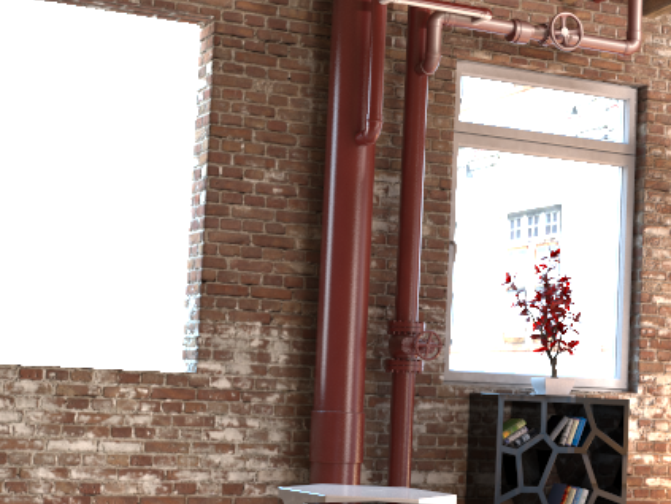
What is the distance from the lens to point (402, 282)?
23.7ft

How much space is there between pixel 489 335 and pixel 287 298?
4.20ft

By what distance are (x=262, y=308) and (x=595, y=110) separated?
2.44 m

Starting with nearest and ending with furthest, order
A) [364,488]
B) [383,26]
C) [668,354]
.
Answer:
[364,488] < [383,26] < [668,354]

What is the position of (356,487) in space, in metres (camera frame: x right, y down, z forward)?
(0.08, 0.84, 4.96)

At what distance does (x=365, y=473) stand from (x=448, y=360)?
2.64 feet

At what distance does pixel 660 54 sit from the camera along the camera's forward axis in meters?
8.33

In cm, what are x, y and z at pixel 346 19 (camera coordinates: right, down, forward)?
(5, -118, 715)

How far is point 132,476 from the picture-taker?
677cm

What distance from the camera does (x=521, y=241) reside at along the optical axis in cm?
793

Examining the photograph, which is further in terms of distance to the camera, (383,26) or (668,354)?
(668,354)

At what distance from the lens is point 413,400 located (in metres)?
7.20

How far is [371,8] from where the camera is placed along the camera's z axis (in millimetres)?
7019

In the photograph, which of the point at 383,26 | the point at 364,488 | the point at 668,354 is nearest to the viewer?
the point at 364,488

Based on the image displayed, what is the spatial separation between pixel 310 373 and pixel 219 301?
24.3 inches

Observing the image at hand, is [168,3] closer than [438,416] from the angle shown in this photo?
Yes

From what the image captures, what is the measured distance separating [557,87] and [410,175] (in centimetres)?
132

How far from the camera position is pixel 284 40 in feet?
23.9

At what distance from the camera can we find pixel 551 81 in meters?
8.07

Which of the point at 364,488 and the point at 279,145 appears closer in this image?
the point at 364,488

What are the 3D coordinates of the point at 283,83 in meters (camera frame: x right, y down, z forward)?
(-0.27, -0.87, 7.27)

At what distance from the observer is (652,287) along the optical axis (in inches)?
322

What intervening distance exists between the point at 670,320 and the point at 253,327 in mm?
2637
